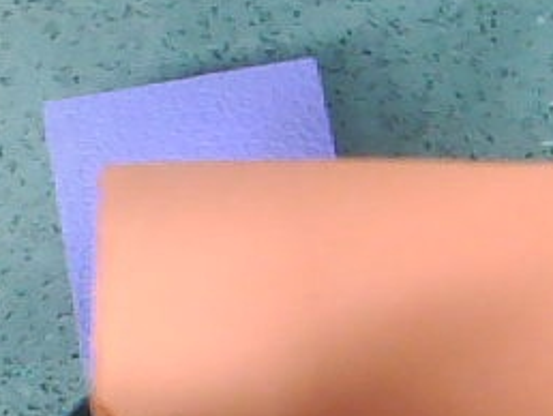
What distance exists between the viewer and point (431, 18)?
294mm

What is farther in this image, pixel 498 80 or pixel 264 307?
pixel 498 80

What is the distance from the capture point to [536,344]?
0.317 feet

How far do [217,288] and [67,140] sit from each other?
0.467 feet

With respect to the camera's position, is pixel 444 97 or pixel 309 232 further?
pixel 444 97

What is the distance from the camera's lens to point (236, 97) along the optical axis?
0.233m

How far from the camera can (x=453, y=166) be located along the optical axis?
0.099 m

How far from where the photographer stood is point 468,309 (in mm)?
97

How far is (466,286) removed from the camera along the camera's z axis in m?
0.098

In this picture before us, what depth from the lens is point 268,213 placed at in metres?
0.100

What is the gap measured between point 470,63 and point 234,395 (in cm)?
20.8

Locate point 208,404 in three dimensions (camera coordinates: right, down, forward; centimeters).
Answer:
(-0.6, 1.8, 9.9)

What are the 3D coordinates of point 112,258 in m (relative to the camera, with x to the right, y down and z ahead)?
(-0.015, 0.005, 0.101)

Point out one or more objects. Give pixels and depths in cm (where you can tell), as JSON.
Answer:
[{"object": "purple cube", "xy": [183, 149]}, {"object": "orange cube", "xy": [416, 406], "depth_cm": 9.7}]

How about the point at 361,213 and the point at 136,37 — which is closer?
the point at 361,213

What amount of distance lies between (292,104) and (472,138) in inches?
2.96

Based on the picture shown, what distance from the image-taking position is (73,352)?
286 mm
